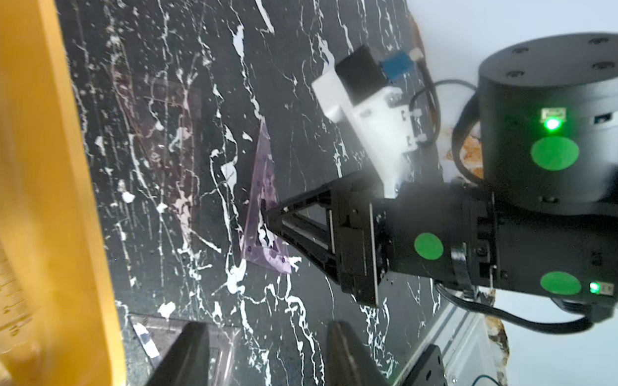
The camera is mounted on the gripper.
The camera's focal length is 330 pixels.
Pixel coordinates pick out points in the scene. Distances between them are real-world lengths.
Query: From the spot at pixel (247, 259), how far is the spot at pixel (566, 176)?
Result: 20.1 cm.
Query: Who's closer to the camera, the spot at pixel (566, 176) or the spot at pixel (247, 259)?
Result: The spot at pixel (566, 176).
Query: What's the front-to-back distance from the spot at pixel (524, 208) to the spot at pixel (317, 305), relative to the camera?
Result: 14.7 cm.
Query: What's the distance between the spot at pixel (317, 305) and the spot at pixel (222, 197)?
Result: 14.0 cm.
Query: Guess how far the spot at pixel (209, 291) is from the lens.
Result: 23.9 cm.
